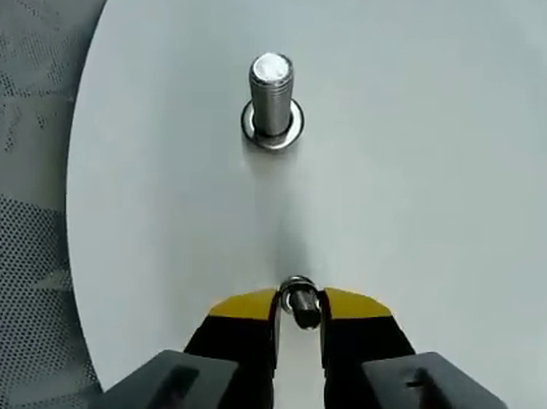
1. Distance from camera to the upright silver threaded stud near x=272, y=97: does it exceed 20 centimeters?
no
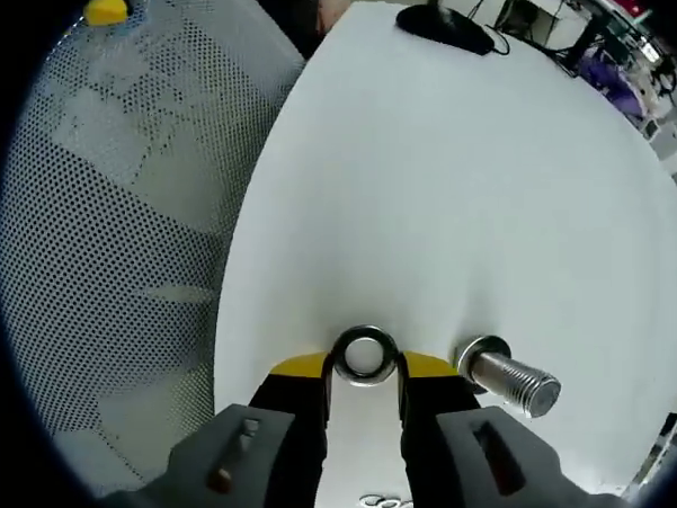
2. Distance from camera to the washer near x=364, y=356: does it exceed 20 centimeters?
no
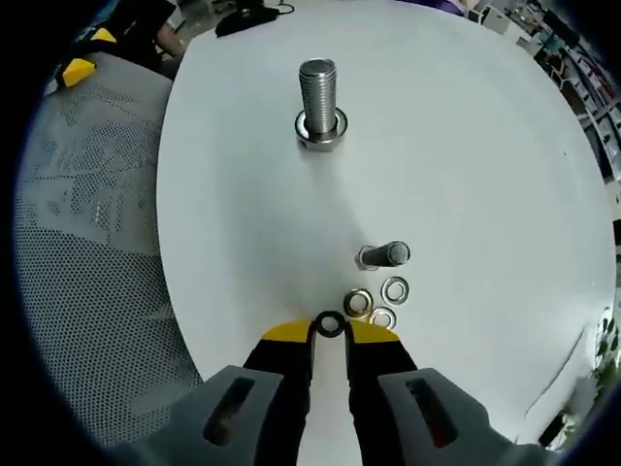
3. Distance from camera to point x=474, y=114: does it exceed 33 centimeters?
no
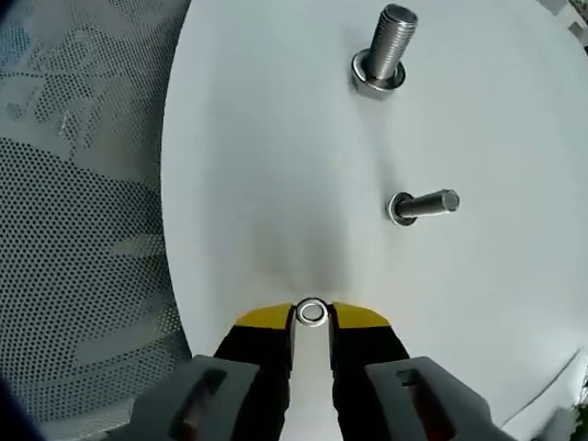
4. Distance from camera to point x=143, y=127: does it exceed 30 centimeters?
no
